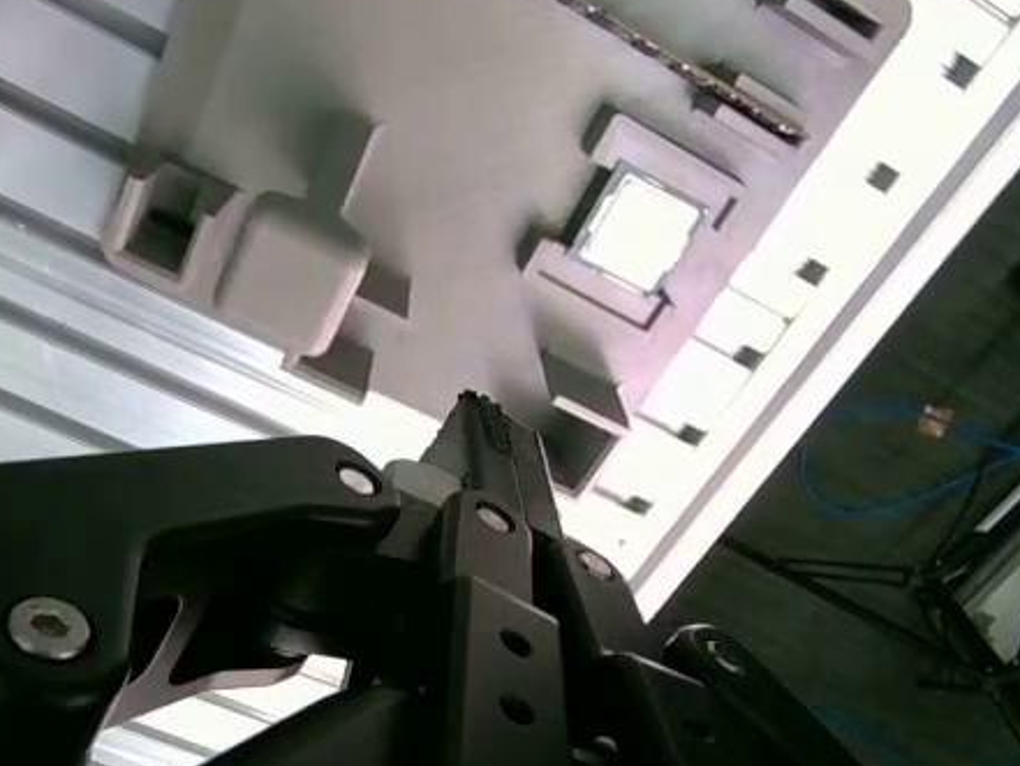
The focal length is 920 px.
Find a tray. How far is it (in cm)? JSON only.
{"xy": [445, 102], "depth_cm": 31.7}
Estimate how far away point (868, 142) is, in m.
0.33
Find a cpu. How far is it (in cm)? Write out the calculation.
Location: (641, 225)
Edges: (611, 275), (662, 184)
Size in the image = sqrt((662 - 611)**2 + (275 - 184)**2) = 104 px
Physical size ~ 3.5 cm
Depth = focal length * physical size / size in the image = 920 * 3.5 / 104 = 31.0 cm
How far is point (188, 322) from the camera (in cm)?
36.9
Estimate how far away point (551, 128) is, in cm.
32.1
